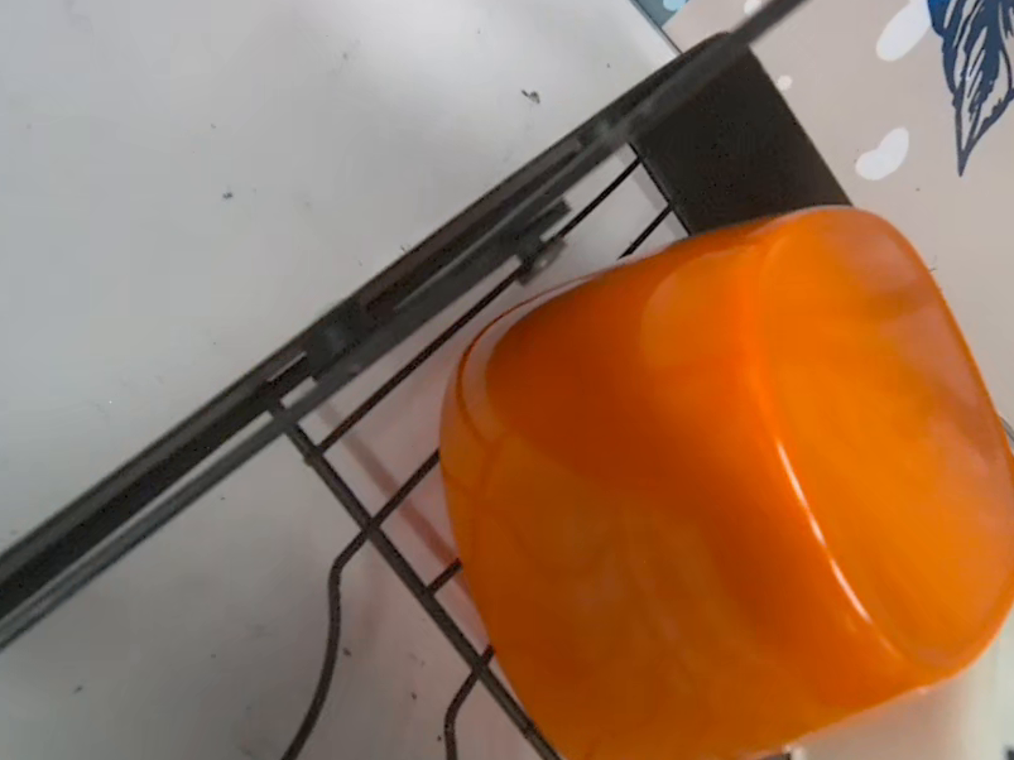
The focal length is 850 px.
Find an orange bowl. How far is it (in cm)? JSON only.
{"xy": [739, 511], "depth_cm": 14.1}
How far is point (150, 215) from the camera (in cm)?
19.0
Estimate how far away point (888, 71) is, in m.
0.378
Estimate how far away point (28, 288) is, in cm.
16.9
